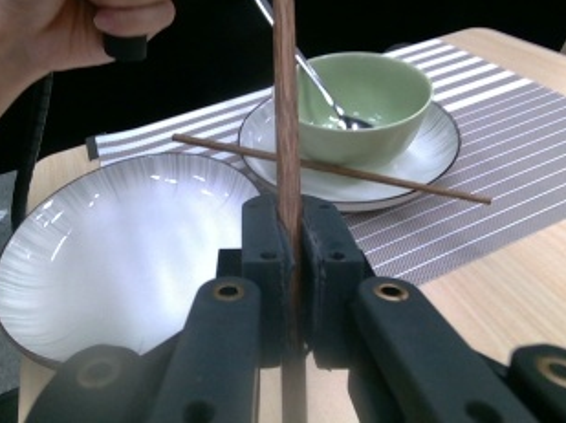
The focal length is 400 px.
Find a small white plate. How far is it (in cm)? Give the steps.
Position in the image: (107, 264)
Edge pixels: (41, 359), (187, 155)
Span in the image = √((187 − 41)² + (359 − 155)²) = 251 px
Physical span ≈ 17.6 cm
Distance = focal length × physical span ÷ span in the image = 400 × 17.6 ÷ 251 = 28.0 cm
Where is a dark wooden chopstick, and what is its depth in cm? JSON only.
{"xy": [337, 171], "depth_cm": 29.2}
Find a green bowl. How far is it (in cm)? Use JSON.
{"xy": [378, 86], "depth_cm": 34.5}
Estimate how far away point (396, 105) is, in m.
0.335
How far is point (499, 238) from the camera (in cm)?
27.5
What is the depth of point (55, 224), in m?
0.296
